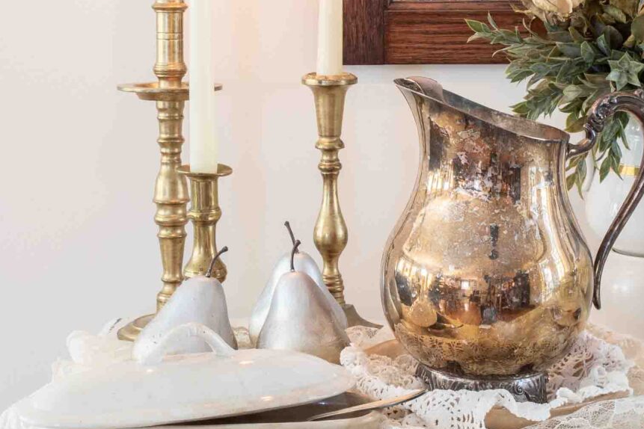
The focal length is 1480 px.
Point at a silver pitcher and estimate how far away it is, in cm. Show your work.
Location: (497, 241)
Endpoints: (465, 388), (524, 119)
Size in pixels = √((524 - 465)² + (388 - 119)²) = 275 px
Real size ≈ 19.4 cm
Distance from the camera = focal length × real size / size in pixels = 1480 × 19.4 / 275 = 104.4 cm
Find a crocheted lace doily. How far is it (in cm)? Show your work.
Location: (474, 408)
Endpoints: (357, 387), (628, 383)
Size in pixels = √((628 - 357)² + (387 - 383)²) = 271 px
Real size ≈ 19.6 cm
Distance from the camera = focal length × real size / size in pixels = 1480 × 19.6 / 271 = 107.0 cm
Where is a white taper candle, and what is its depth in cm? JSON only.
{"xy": [202, 36], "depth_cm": 119.4}
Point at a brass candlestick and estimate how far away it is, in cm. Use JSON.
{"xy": [167, 149], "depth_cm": 128.4}
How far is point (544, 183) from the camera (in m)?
1.050
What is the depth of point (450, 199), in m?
1.049
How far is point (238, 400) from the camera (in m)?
0.978
